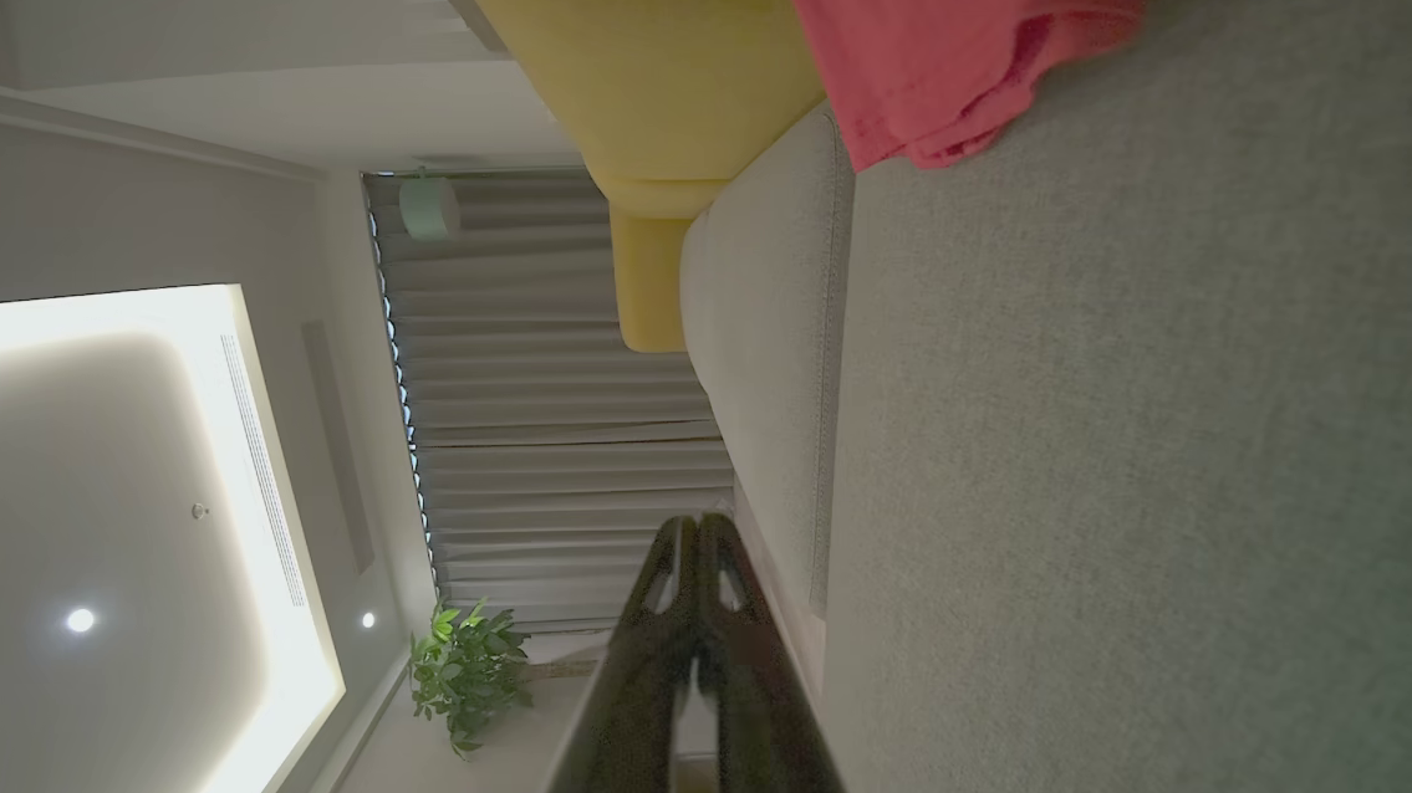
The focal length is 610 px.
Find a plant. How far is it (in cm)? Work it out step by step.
Location: (467, 658)
Endpoints: (414, 713), (517, 632)
Size in the image = sqrt((517 - 414)**2 + (713 - 632)**2) = 131 px
Physical size ~ 70.4 cm
Depth = focal length * physical size / size in the image = 610 * 70.4 / 131 = 327.8 cm
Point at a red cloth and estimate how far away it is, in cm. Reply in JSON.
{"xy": [936, 55], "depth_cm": 17.3}
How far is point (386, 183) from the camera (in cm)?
331.4
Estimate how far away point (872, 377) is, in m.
0.310
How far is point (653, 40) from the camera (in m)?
0.533
